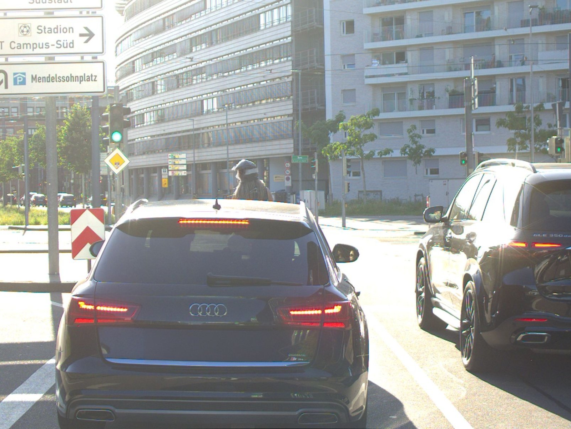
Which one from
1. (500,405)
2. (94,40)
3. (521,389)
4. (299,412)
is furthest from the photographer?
(94,40)

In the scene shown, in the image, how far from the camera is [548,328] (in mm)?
9199

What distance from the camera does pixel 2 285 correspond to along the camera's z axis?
61.2 feet

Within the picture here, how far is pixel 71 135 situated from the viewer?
73413 mm

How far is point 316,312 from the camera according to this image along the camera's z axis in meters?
6.59

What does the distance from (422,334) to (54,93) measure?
885 cm

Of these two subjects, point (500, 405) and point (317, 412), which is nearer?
point (317, 412)

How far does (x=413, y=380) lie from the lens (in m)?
9.98

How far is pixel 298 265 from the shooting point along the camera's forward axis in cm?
681

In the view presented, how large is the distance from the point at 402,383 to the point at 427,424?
1.67m

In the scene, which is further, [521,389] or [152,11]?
[152,11]

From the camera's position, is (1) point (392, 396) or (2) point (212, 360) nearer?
(2) point (212, 360)

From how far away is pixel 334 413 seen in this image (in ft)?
21.3

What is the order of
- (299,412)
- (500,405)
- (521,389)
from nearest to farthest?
(299,412)
(500,405)
(521,389)

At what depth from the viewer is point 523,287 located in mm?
9234

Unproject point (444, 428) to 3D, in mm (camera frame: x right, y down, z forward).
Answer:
(1031, 1377, 7943)

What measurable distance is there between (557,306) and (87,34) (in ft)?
38.9

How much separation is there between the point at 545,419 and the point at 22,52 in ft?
42.8

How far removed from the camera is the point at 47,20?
19235 mm

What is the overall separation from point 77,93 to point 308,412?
13529 millimetres

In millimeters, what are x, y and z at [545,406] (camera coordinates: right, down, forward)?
(1892, 1384, 8903)

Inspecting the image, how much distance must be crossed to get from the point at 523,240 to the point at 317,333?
121 inches

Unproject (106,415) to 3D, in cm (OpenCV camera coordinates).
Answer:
(-96, 107, 656)
